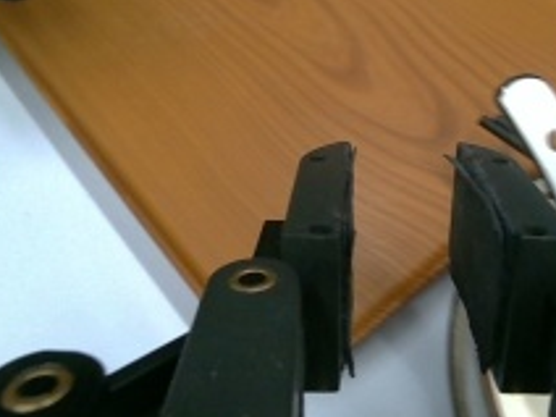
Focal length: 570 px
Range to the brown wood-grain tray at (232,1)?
~0.300 m
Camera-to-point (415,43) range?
~0.279 m
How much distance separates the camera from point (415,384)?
~0.199 m
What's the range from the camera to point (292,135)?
~0.253 m
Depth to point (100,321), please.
~0.217 m
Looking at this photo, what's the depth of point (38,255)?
~0.232 m
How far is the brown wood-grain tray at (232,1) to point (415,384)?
~0.212 m
